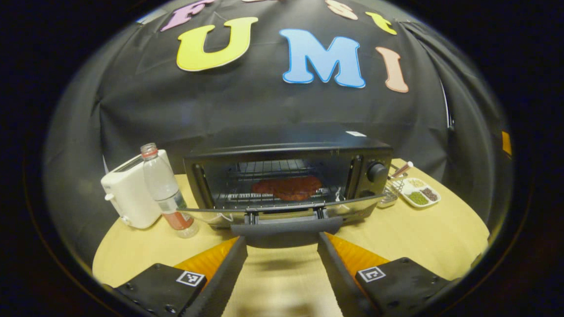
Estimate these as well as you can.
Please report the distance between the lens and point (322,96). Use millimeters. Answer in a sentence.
The distance from the camera to point (322,96) is 558 millimeters.

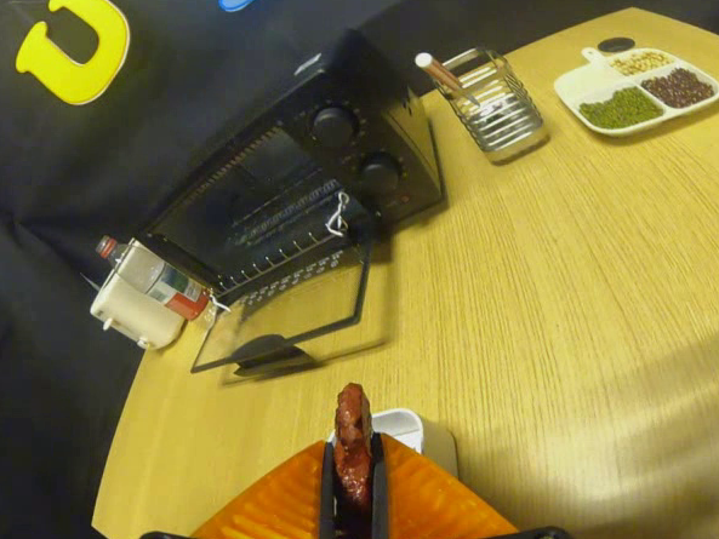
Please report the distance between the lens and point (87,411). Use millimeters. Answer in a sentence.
The distance from the camera to point (87,411) is 982 millimeters.

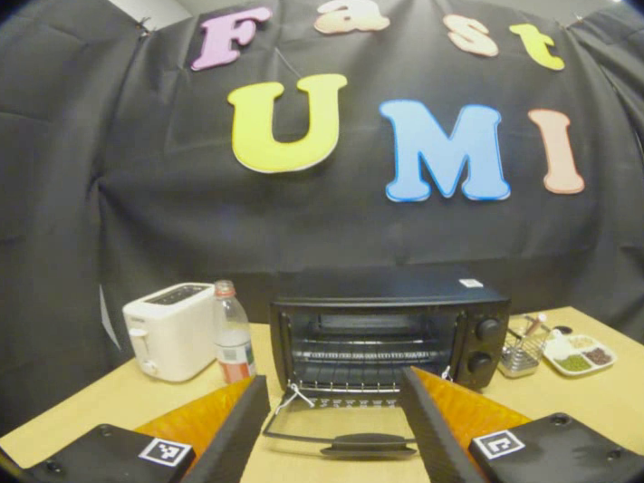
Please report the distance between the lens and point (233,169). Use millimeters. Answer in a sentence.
The distance from the camera to point (233,169) is 762 millimeters.

